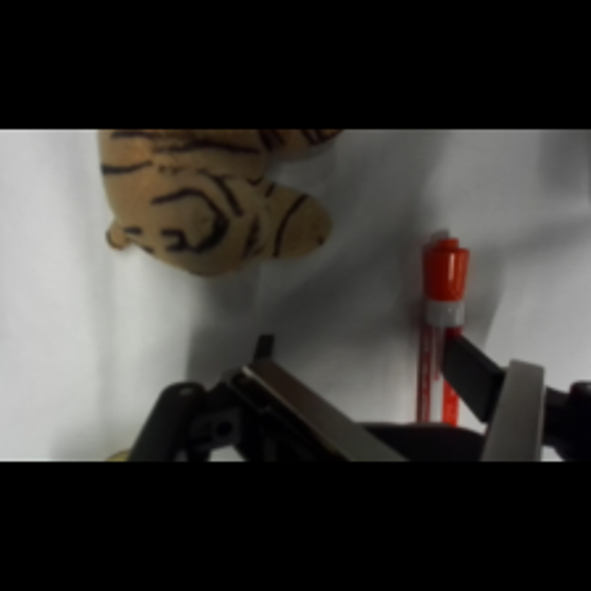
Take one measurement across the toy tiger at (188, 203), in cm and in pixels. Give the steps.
Physical span ≈ 7.8 cm
Opposite edges: (109, 203), (317, 203)
Span in pixels = 317 - 109 = 208 px
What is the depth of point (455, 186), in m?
0.152
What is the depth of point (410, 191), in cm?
15.2
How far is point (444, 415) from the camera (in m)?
0.171
